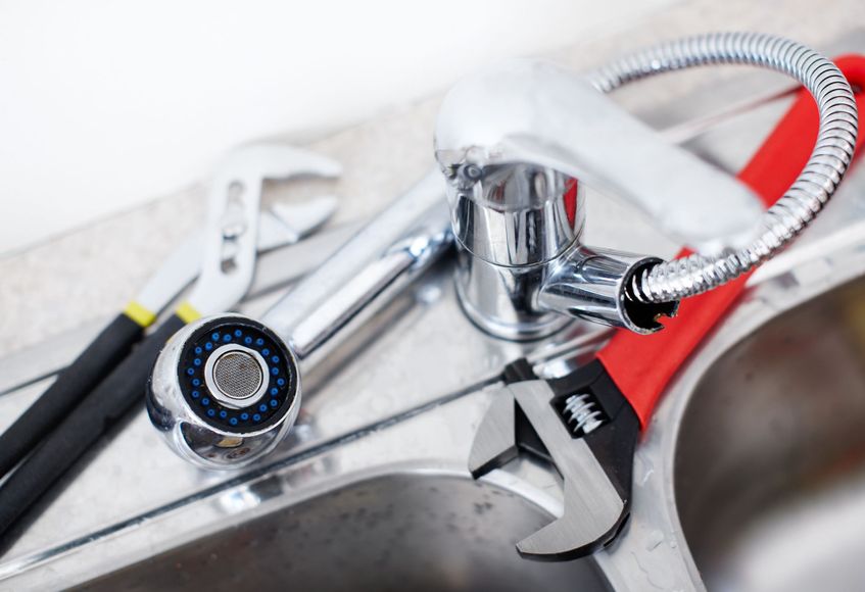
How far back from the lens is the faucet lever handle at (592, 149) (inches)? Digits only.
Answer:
15.7
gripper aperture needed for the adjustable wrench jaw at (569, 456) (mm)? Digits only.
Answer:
69
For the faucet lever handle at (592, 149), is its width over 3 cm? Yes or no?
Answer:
yes
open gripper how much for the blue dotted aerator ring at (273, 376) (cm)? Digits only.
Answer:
4.4
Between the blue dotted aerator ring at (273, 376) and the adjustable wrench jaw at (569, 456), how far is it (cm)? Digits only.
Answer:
12.2
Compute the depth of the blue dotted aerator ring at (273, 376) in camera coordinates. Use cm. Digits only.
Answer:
49.2
